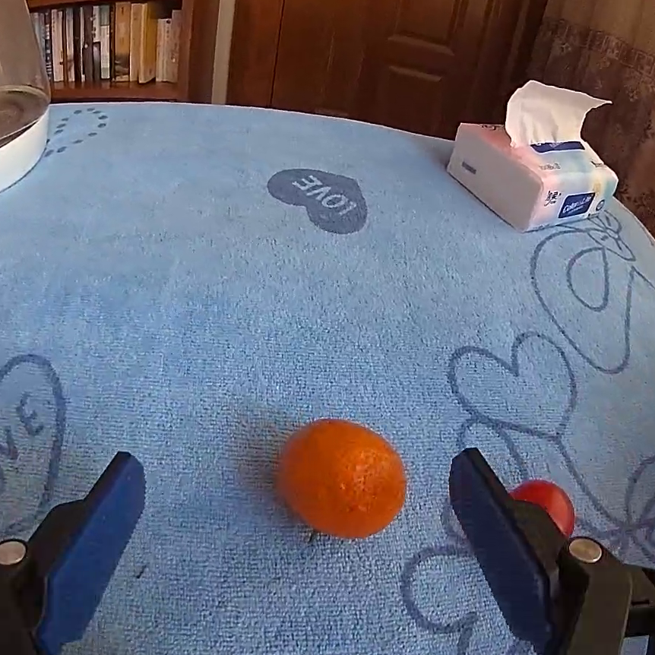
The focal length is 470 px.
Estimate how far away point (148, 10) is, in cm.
87.2
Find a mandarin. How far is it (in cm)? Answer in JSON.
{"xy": [341, 477], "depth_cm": 12.4}
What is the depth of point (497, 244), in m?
0.282
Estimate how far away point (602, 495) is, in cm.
16.0
